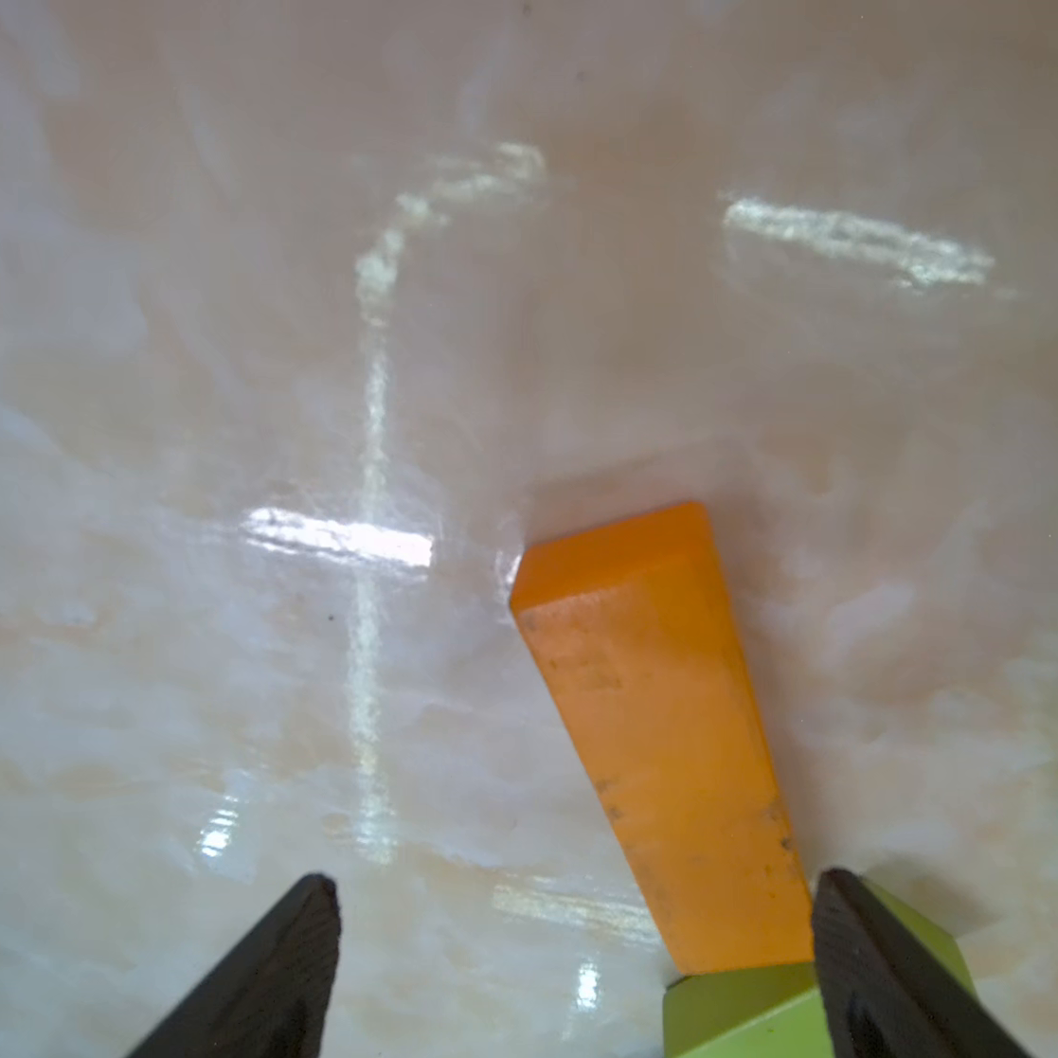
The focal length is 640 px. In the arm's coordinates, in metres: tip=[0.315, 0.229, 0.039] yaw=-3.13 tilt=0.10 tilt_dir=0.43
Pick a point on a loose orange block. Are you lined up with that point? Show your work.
Loose orange block: at (660, 729)
Where the gripper would land: (581, 755)
Offset right in the picture ≈ 0.012 m
Offset up in the picture ≈ 0.024 m
Picture right, in the arm's axes = (cos(yaw), sin(yaw)) = (cos(-3.13), sin(-3.13)) = (-1.000, -0.012)
Picture up, in the arm's axes = (-sin(yaw), cos(yaw)) = (0.012, -1.000)
Move = offset right × picture right + offset up × picture up = 0.012 × (-1.000, -0.012) + 0.024 × (0.012, -1.000) = (-0.012, -0.024) m
New position = tip + move = (0.315, 0.229) + (-0.012, -0.024) = (0.303, 0.205) m
Distance to move = √((-0.012)² + (-0.024)²) = 0.027 m
Lined up (within 0.02 m)? 0.027 ≥ 0.02, so no
